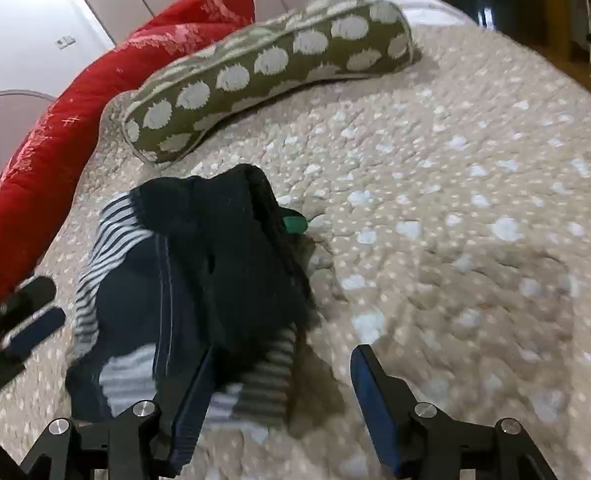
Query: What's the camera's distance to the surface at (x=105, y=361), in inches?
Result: Maybe 4.8in.
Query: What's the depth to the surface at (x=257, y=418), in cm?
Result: It's about 11.8cm away.
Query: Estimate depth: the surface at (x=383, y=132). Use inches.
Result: Close to 9.7in.
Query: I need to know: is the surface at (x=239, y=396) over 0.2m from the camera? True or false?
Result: False.
